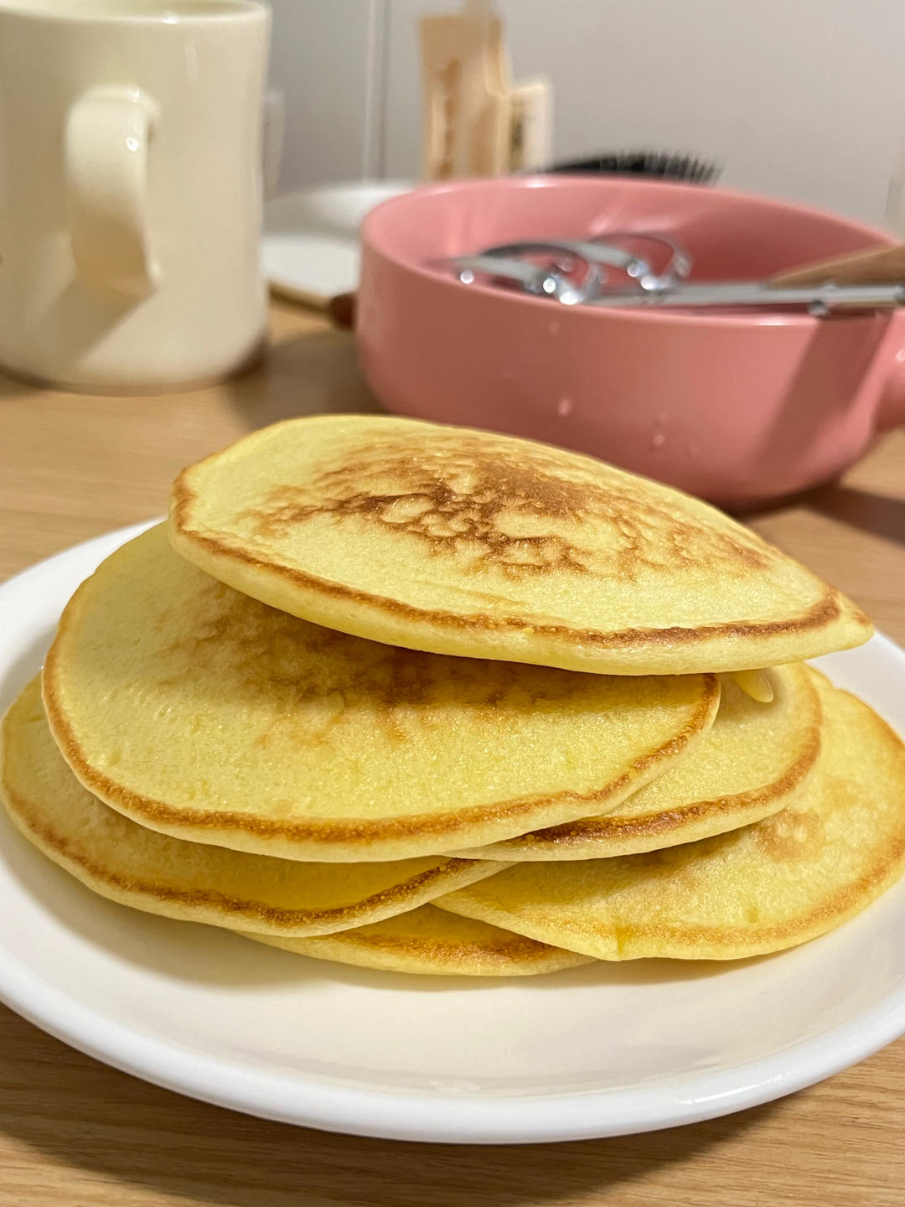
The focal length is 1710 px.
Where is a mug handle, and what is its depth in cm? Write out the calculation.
Location: (110, 187)
Endpoints: (106, 88), (120, 293)
Size in the image = √((120 - 106)² + (293 - 88)²) = 205 px
True size ≈ 5.2 cm
Depth = focal length · true size / size in the image = 1710 · 5.2 / 205 = 43.4 cm
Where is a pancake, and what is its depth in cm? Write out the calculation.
Location: (499, 551)
Endpoints: (175, 488), (870, 628)
Size in the image = √((870 - 175)² + (628 - 488)²) = 709 px
True size ≈ 13.2 cm
Depth = focal length · true size / size in the image = 1710 · 13.2 / 709 = 31.8 cm
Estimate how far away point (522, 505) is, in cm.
32.7
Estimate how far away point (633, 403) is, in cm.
41.9
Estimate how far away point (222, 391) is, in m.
0.491
